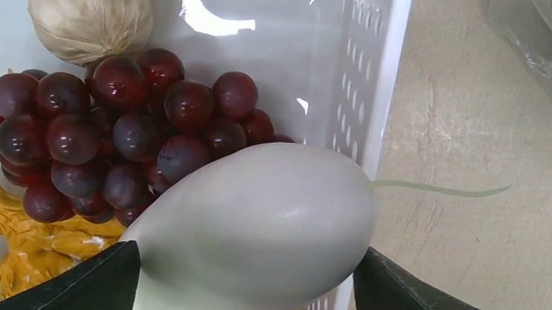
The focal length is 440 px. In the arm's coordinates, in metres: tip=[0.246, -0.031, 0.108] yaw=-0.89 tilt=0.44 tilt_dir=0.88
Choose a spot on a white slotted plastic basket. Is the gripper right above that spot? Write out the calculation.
White slotted plastic basket: at (284, 4)
Going straight down, the gripper lands at: (245, 250)
Offset right in the picture: about 0.006 m
Offset up in the picture: about 0.075 m
Picture right, in the arm's axes = (cos(yaw), sin(yaw)) = (cos(-0.89), sin(-0.89)) = (0.629, -0.777)
Picture up, in the arm's axes = (-sin(yaw), cos(yaw)) = (0.777, 0.629)
Move = offset right * picture right + offset up * picture up = 0.006 * (0.629, -0.777) + 0.075 * (0.777, 0.629) = (0.062, 0.043) m
Target = tip + move = (0.246, -0.031) + (0.062, 0.043) = (0.308, 0.012) m
Distance to move = sqrt(0.062^2 + 0.043^2) = 0.075 m
Lined up (within 0.02 m)? 0.075 >= 0.02, so no
